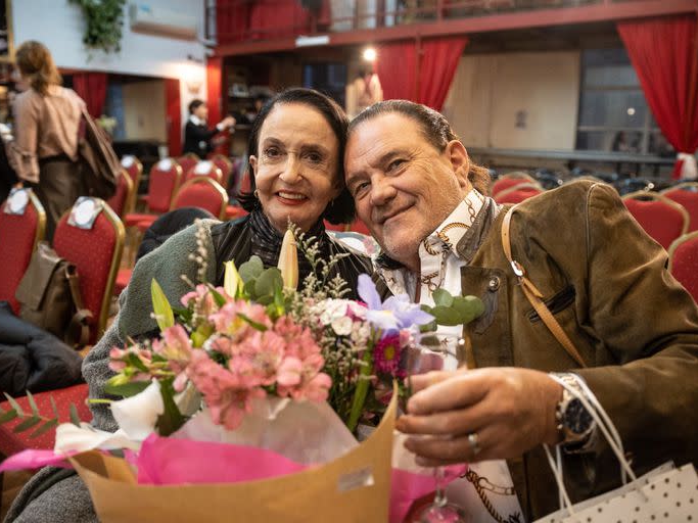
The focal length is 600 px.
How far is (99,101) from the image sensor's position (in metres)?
11.7

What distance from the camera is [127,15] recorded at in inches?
462

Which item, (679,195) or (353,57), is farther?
(353,57)

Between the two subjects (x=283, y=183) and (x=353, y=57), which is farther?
(x=353, y=57)

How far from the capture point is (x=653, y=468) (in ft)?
2.85

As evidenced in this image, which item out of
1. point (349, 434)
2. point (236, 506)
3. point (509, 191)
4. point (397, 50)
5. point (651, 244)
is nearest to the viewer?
point (236, 506)

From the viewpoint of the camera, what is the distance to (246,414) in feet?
2.10

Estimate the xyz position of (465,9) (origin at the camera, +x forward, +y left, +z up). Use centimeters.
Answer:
(1083, -212, 459)

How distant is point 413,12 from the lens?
10.1m

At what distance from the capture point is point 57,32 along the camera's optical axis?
35.1 ft

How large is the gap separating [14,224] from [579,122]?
1033 centimetres

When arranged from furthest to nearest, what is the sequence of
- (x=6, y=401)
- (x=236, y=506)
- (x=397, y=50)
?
(x=397, y=50) > (x=6, y=401) > (x=236, y=506)

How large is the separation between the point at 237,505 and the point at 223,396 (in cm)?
11

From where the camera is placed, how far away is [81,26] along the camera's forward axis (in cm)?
1108

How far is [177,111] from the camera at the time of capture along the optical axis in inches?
509

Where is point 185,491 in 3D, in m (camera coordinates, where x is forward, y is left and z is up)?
(0.56, 0.15, -0.22)

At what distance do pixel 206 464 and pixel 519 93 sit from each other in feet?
38.2

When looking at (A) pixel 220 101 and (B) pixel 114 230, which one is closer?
(B) pixel 114 230

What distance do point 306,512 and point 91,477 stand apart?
8.7 inches

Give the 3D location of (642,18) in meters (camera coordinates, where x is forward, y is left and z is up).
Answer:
(7.89, -3.89, 3.22)

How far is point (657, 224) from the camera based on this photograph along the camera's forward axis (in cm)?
324

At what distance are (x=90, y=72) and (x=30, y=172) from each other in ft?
27.5

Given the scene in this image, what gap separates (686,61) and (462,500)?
27.8 ft
